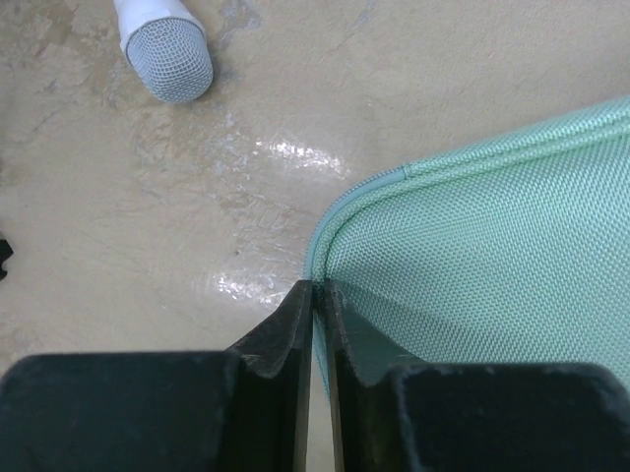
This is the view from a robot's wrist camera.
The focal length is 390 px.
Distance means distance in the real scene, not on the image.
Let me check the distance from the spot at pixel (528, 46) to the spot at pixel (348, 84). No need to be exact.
10 centimeters
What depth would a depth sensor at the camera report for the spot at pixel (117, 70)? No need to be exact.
27 centimeters
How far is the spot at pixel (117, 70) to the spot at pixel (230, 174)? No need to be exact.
11 centimeters
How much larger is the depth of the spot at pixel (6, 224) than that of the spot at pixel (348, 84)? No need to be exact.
7 centimeters
